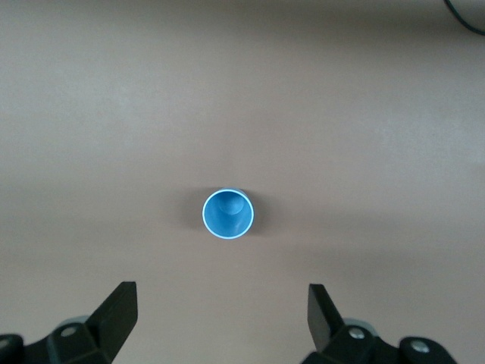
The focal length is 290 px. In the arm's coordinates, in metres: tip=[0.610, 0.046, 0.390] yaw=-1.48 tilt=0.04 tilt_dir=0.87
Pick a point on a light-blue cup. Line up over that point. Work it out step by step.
Light-blue cup: pixel (228, 211)
Spot straight below the gripper: (242, 196)
Offset right in the image ≈ -0.026 m
Offset up in the image ≈ -0.030 m
Image right, in the arm's axes = (cos(yaw), sin(yaw)) = (cos(-1.48), sin(-1.48)) = (0.091, -0.996)
Image up, in the arm's axes = (-sin(yaw), cos(yaw)) = (0.996, 0.091)
Move = offset right × image right + offset up × image up = -0.026 × (0.091, -0.996) + (-0.030) × (0.996, 0.091) = (-0.032, 0.023) m
Goal = tip + move = (0.610, 0.046) + (-0.032, 0.023) = (0.578, 0.069) m
Distance to move = √((-0.032)² + 0.023²) = 0.039 m
Lined up before the move (within 0.02 m)? 0.039 ≥ 0.02, so no
